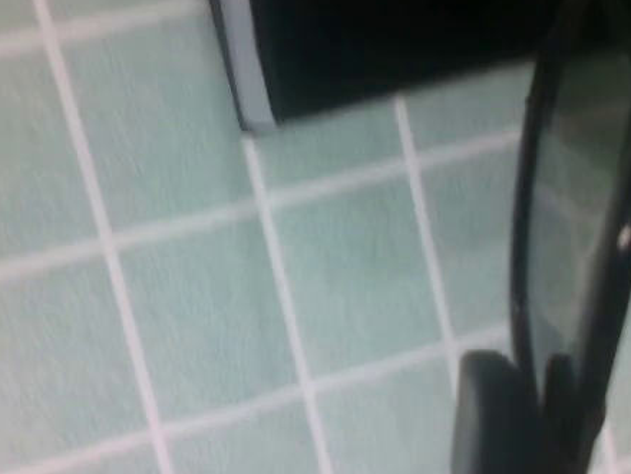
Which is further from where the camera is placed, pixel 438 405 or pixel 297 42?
pixel 438 405

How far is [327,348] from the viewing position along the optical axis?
22.1 cm

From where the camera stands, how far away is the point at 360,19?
0.625 feet

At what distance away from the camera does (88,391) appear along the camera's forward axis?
207mm

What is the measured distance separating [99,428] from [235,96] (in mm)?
87

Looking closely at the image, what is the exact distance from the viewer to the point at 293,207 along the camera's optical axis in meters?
0.21

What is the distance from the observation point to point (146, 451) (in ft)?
0.70

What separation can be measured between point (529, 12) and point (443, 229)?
0.06 m

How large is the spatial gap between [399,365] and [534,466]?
142 millimetres

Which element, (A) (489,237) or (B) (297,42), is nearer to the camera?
(B) (297,42)

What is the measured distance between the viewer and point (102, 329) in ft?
0.68

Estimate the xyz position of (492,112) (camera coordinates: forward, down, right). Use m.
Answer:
(0.226, -0.032, 0.046)

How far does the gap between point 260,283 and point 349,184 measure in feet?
0.11

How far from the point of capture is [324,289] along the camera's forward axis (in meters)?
0.22

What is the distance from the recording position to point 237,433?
0.22m

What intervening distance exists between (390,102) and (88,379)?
0.333 feet

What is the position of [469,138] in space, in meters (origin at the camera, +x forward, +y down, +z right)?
(0.225, -0.025, 0.040)

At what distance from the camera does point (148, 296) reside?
20.8 cm

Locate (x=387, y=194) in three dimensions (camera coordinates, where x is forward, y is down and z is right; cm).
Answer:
(22.1, -1.1, 1.8)

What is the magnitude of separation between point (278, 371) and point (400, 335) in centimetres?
3.4
